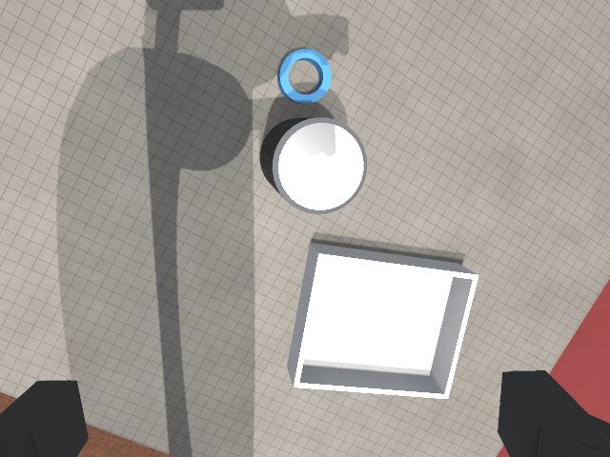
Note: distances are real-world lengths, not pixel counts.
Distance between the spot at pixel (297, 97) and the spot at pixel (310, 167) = 10.6 cm
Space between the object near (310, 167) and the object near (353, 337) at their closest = 4.9 cm
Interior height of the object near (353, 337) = 3.8 cm
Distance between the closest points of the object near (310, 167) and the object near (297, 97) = 1.3 cm
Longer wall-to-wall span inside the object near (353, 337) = 15.4 cm
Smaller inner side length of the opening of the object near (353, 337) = 12.5 cm
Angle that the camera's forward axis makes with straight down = 16°
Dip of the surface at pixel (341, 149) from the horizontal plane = 0°
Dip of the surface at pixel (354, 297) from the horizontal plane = 0°
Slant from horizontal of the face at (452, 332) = 90°
